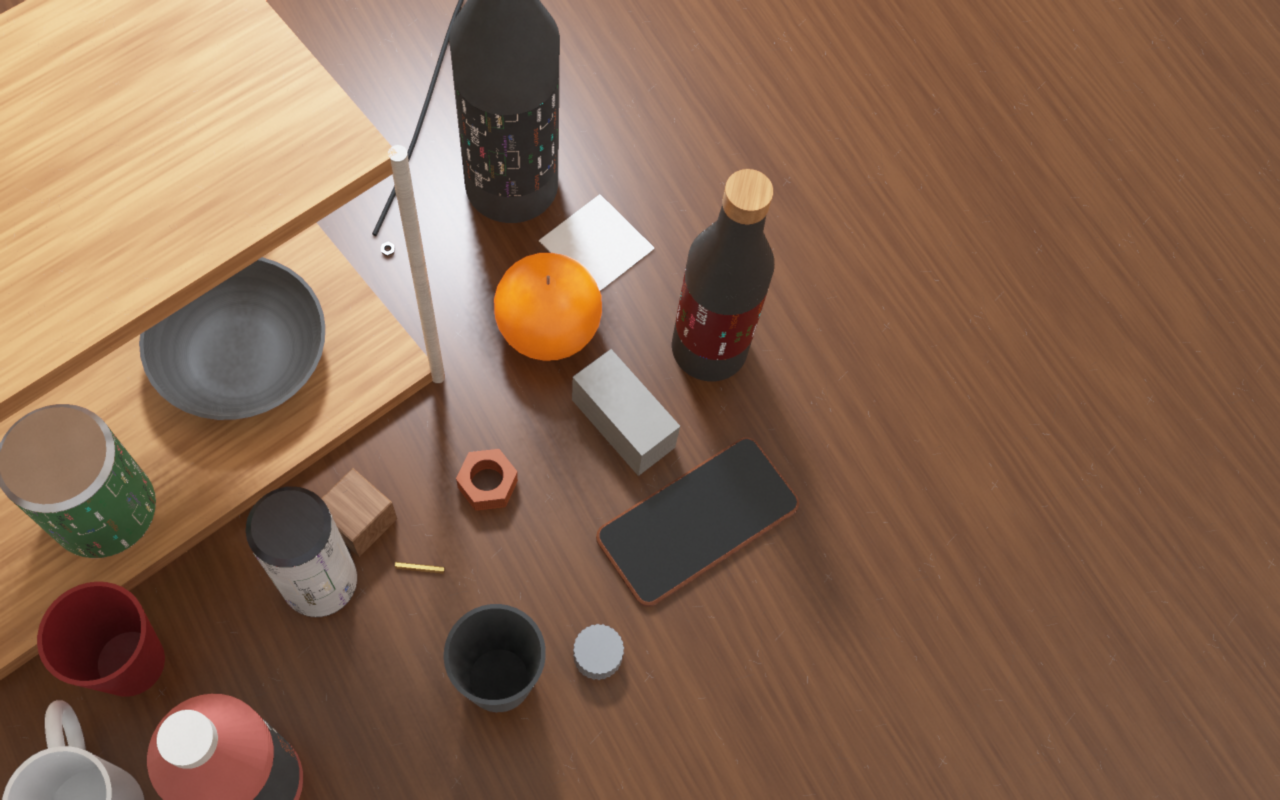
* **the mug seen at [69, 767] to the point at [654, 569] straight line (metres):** 0.411
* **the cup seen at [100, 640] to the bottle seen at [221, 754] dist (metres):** 0.214
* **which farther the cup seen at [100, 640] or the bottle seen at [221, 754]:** cup
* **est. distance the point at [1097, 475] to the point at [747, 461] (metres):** 0.269
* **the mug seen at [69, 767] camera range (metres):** 0.906
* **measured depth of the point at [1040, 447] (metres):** 1.065
